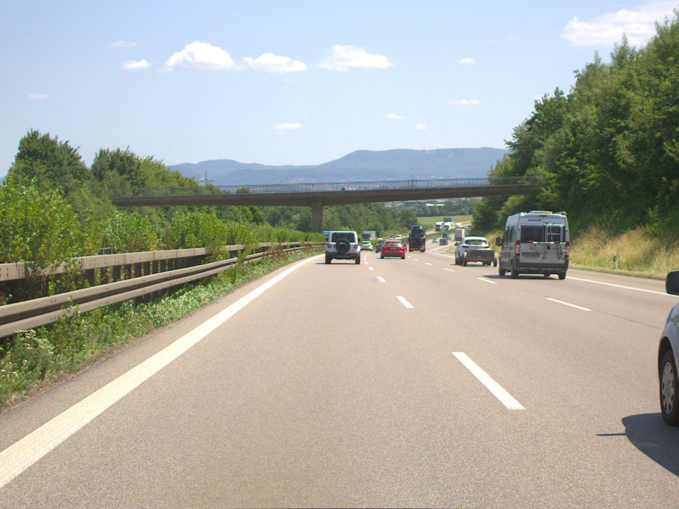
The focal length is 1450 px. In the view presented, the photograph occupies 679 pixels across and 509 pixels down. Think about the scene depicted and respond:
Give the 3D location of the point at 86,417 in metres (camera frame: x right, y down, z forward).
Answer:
(-2.03, 1.30, 11.66)

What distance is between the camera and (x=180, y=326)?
22908mm

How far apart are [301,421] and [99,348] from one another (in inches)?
241

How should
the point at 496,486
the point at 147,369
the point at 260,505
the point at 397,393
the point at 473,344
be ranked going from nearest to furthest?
the point at 260,505 → the point at 496,486 → the point at 397,393 → the point at 147,369 → the point at 473,344

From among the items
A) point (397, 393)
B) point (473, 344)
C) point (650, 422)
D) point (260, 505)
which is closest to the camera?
point (260, 505)

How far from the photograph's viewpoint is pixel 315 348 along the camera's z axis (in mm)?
19038

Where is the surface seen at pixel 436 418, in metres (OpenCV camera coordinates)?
(0.79, 1.33, 11.85)

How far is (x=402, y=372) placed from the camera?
15.8 m

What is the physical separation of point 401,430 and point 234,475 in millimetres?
2441

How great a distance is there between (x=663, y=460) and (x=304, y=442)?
251 cm

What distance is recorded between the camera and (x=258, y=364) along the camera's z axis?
16522mm

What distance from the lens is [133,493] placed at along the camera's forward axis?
8.39 meters

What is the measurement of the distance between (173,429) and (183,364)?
536 centimetres

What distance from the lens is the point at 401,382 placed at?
1486 cm

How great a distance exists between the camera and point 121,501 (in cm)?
812

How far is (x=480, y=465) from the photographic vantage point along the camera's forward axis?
31.2 ft

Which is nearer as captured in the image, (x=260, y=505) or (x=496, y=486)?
(x=260, y=505)

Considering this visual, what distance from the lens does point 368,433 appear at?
11013 millimetres

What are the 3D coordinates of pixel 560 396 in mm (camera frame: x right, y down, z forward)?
(2082, 1325, 13668)

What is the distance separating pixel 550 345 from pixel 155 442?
10372mm

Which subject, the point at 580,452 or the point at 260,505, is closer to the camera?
the point at 260,505

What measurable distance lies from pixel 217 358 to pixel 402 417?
19.0 ft

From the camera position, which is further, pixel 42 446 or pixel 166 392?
pixel 166 392
